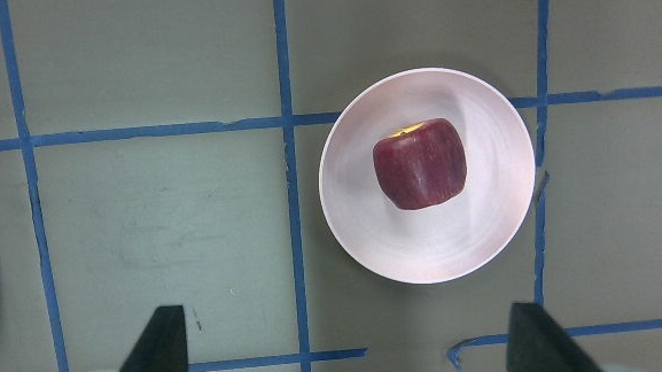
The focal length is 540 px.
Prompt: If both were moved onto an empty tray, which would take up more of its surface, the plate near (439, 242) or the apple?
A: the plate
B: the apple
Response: A

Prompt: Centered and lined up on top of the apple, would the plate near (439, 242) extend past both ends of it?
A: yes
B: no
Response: A

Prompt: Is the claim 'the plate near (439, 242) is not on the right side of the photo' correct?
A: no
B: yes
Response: A

